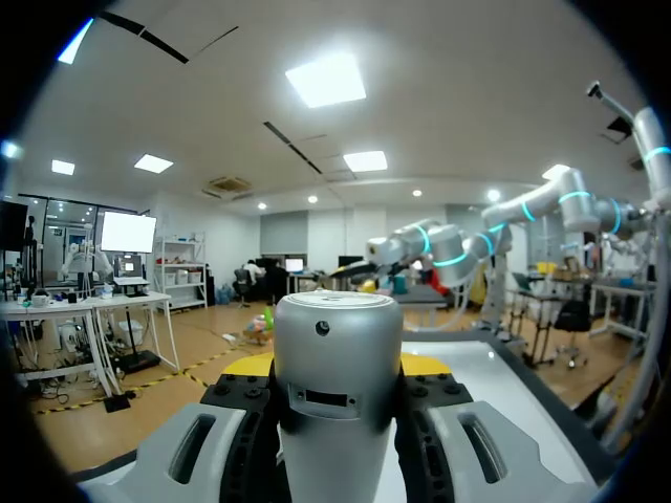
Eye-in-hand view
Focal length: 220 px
Query: Hey, which is nearer the camera, the probe seen at <336, 389> or pixel <521, 268>?
Result: It looks like the probe seen at <336, 389> is nearer.
Query: For this image, determine the depth of pixel <392, 134>. No need to be exact.
Result: Pixel <392, 134> sits about 2.5 metres away.
Query: Along the viewing direction, how far away is pixel <287, 235>? No need to be exact.
Result: Somewhere near 5.4 metres.
Query: Tell me the distance between the camera and pixel <440, 149>. No need to be exact.
Result: I'd say 2.7 metres.
Query: What's the camera's distance to pixel <206, 159>? No need to be exact.
Result: 2.7 metres, roughly.
Query: Give the depth of pixel <372, 126> relative to the camera. No need to be exact.
Result: It's about 2.3 metres away.
Query: Does pixel <460, 250> sit beyond the 0.7 metres mark from the camera? (Y/N)
Result: N
